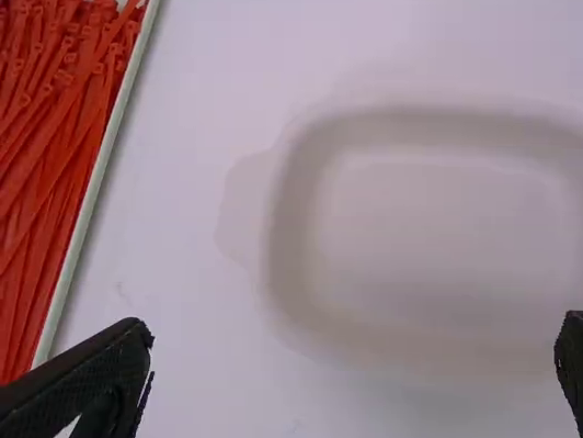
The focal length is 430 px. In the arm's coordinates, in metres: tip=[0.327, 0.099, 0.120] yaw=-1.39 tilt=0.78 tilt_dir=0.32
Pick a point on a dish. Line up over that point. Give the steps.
Dish: at (449, 233)
Going straight down, the gripper lands at: (395, 331)
Offset right in the image ~ 0.033 m
Offset up in the image ~ 0.054 m
Image right, in the arm's axes = (cos(yaw), sin(yaw)) = (cos(-1.39), sin(-1.39)) = (0.180, -0.984)
Image up, in the arm's axes = (-sin(yaw), cos(yaw)) = (0.984, 0.180)
Move = offset right * image right + offset up * image up = 0.033 * (0.180, -0.984) + 0.054 * (0.984, 0.180) = (0.059, -0.023) m
New position = tip + move = (0.327, 0.099) + (0.059, -0.023) = (0.386, 0.076) m
Distance to move = sqrt(0.059**2 + (-0.023)**2) = 0.063 m
Already lined up (within 0.02 m)? 0.063 >= 0.02, so no
